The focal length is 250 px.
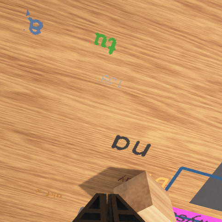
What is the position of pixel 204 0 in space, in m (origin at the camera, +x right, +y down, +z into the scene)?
(0.050, -0.060, 0.141)

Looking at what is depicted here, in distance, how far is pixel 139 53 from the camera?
0.507 ft

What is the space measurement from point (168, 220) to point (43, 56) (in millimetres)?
145

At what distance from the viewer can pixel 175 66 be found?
0.160m

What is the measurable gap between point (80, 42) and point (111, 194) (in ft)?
0.293

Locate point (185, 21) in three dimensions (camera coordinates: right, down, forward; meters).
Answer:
(0.041, -0.050, 0.146)

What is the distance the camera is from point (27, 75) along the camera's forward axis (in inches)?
6.24

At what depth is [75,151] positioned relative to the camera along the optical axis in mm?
193

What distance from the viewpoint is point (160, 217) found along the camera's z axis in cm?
18.4

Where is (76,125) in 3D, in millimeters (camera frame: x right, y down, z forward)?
(-25, 11, 180)

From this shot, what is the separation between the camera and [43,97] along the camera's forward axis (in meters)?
0.167

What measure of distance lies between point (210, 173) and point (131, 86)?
0.102 meters

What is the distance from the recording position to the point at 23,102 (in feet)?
0.554

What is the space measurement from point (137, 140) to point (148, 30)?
8.0 centimetres

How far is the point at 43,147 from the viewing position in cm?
19.0

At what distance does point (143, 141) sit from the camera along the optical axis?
0.189m
